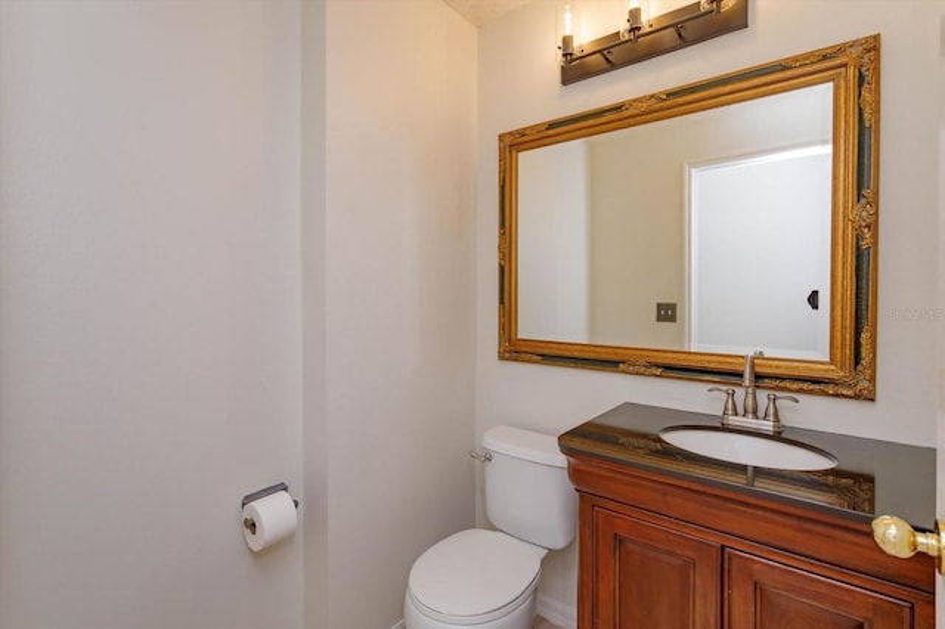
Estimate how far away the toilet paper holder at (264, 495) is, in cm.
142.1
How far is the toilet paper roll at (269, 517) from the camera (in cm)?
137.4
